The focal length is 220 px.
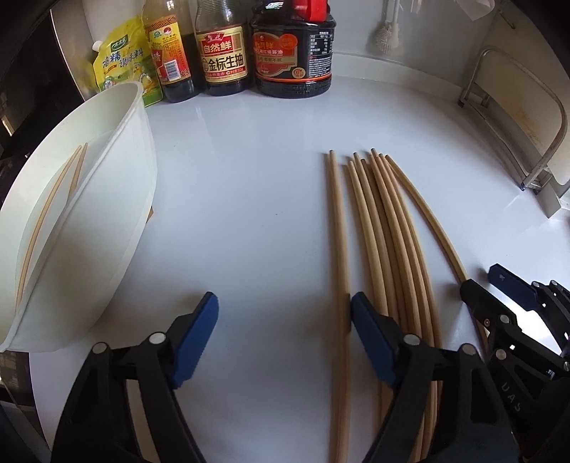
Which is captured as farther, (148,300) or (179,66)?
(179,66)

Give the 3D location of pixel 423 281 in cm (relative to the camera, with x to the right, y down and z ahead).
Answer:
(9.2, 2.9, 12.1)

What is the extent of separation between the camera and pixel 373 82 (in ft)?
0.85

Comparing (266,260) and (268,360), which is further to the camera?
(266,260)

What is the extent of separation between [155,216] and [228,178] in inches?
2.62

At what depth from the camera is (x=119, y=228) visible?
10.3cm

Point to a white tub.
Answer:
(89, 214)

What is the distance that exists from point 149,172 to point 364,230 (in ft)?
0.52

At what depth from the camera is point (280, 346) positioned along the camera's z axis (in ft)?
0.36

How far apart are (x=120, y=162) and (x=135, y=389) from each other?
0.14 meters

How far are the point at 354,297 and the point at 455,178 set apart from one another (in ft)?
0.57

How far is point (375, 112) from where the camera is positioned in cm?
21.3

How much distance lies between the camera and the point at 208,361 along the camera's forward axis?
106mm

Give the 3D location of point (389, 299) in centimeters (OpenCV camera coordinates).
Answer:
(6.3, 3.6, 11.7)

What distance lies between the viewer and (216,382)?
3.94 inches

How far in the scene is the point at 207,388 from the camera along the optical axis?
98mm

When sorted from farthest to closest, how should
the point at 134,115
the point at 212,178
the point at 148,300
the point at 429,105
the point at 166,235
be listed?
the point at 429,105, the point at 212,178, the point at 166,235, the point at 148,300, the point at 134,115

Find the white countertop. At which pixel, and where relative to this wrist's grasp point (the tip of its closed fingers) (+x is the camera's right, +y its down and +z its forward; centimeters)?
(257, 171), offset (-2.2, -8.8, 3.7)

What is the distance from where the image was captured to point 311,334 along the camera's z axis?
0.11m
